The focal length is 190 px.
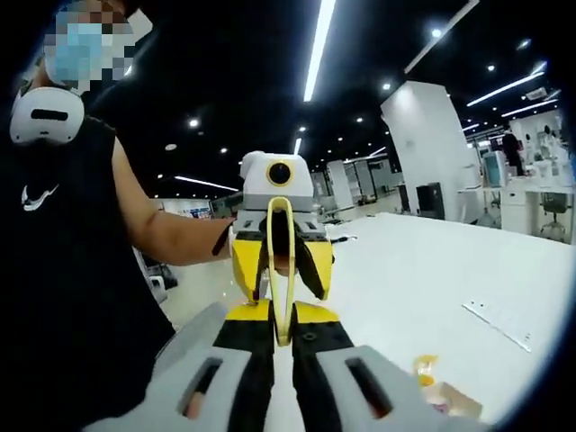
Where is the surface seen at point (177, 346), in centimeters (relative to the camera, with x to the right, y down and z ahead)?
(-23.0, 27.7, 29.1)

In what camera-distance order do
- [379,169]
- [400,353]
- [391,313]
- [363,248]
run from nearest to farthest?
[400,353] → [391,313] → [363,248] → [379,169]

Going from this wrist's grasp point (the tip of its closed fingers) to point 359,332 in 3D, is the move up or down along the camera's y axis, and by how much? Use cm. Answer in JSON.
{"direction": "down", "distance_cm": 24.0}

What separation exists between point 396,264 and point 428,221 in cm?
67.5

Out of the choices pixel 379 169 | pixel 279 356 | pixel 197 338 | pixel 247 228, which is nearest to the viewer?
pixel 247 228

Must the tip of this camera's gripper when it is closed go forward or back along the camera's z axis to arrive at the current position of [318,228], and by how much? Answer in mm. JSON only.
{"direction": "forward", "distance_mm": 46}

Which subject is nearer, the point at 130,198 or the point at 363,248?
the point at 130,198

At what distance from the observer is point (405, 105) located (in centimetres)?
222.8

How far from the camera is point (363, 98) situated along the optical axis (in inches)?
114.91

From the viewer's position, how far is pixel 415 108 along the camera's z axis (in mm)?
2037

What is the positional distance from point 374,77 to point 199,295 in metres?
4.66

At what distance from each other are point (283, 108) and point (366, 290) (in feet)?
11.13

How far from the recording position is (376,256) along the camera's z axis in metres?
0.85

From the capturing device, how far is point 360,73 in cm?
216.3

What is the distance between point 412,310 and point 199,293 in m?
3.15

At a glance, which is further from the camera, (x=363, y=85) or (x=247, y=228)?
(x=363, y=85)

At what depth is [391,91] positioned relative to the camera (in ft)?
7.80

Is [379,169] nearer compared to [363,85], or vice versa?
[363,85]

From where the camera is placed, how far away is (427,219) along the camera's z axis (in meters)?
1.13

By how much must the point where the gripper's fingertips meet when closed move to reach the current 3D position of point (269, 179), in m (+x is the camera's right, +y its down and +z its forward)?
(-0.027, -0.097, 0.071)

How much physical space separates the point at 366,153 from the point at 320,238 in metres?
6.00

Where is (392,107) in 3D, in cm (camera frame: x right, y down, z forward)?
(194.4, -199.8, 256.8)

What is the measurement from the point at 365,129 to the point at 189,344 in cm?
542.9

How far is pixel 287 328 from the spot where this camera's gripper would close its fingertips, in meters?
0.04

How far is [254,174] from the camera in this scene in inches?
8.13

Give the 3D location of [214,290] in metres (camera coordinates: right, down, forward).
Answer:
(-1.150, 1.179, 2.821)

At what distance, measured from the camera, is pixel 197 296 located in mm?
2682
